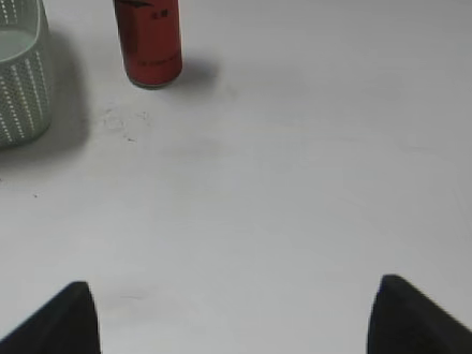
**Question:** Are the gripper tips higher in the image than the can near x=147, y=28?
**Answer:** No.

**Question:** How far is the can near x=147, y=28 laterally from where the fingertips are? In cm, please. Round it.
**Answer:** Left 7 cm.

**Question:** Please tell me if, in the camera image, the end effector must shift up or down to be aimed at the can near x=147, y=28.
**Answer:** Up.

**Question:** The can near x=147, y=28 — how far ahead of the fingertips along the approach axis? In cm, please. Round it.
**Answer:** Approx. 41 cm.

